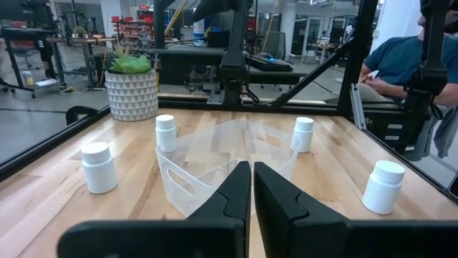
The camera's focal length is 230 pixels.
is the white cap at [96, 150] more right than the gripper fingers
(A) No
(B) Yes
A
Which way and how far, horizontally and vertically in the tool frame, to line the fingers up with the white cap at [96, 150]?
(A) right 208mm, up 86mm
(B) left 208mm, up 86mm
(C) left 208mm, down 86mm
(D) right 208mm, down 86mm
C
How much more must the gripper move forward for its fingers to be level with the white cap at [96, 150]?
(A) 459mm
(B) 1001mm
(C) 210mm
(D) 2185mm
C
